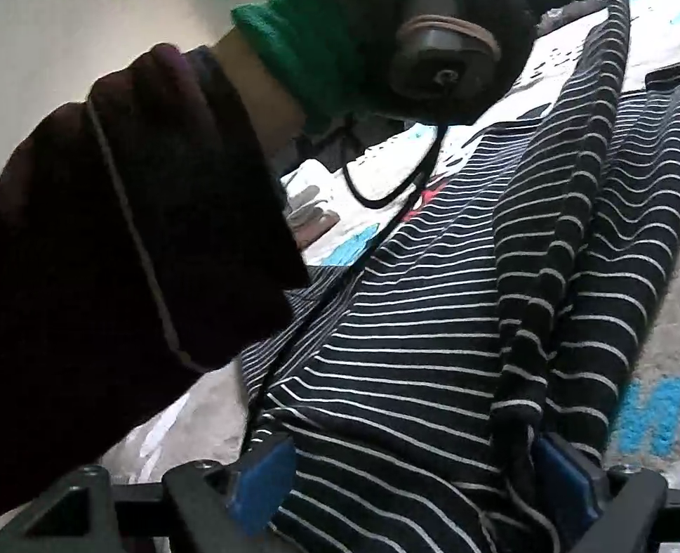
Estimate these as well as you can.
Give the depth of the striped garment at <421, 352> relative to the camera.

24.2 cm

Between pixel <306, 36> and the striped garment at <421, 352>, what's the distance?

15.0 cm

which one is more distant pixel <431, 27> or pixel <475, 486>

pixel <431, 27>

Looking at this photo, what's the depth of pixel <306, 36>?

19.9 cm

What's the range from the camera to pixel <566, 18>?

113.9 cm

